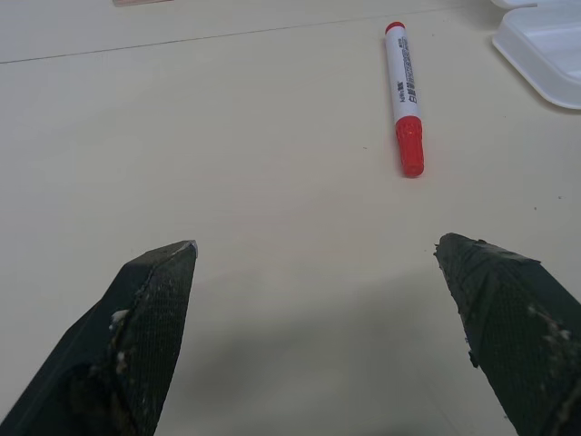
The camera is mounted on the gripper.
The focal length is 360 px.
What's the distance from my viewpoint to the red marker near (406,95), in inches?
The depth is 7.6in.
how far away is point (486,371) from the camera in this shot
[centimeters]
About 7.8cm from the camera.
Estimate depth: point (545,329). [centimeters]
The camera is 6.2cm from point (545,329).
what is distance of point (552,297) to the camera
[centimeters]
Maybe 6.5cm.
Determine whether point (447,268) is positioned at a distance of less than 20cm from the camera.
Yes
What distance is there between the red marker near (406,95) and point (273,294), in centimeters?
My estimate is 13.4cm.
